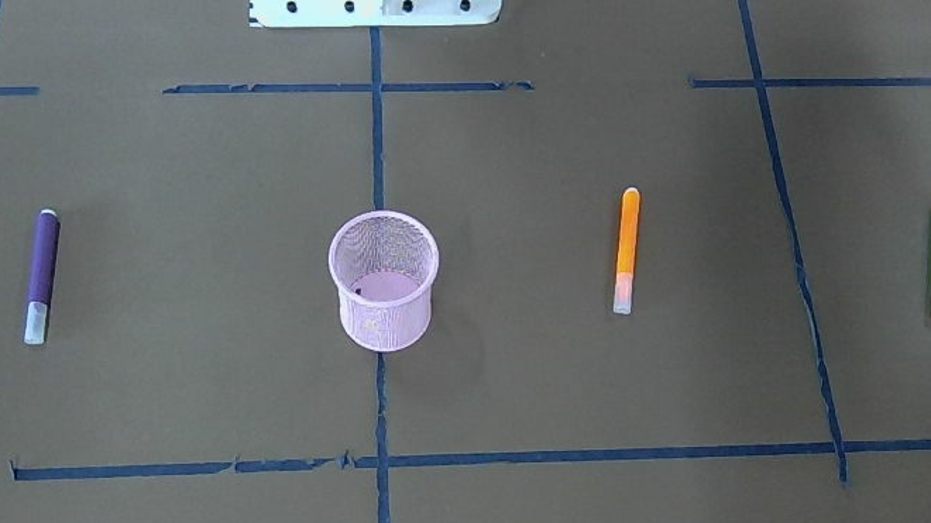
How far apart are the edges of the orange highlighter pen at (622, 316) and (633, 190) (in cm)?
13.2
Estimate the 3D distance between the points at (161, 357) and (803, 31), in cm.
75.6
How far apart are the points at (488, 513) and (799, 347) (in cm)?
32.8
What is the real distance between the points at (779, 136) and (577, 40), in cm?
23.2
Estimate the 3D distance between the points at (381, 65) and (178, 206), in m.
0.259
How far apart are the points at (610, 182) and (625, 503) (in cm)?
32.6
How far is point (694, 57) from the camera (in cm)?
102.7
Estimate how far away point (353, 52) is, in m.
1.015
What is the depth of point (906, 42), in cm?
105.8
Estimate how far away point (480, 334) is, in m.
0.886
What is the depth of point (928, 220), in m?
0.962
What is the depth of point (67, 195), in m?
0.925
